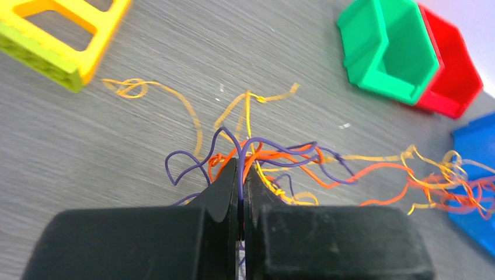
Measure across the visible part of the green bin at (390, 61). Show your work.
Real size ≈ 14.0 cm
Edge pixels: (344, 58), (432, 45)
Apparent size = sqrt((432 - 344)^2 + (58 - 45)^2) = 89 px
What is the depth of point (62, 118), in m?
0.21
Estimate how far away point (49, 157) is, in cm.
20.1
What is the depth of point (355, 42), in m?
0.40
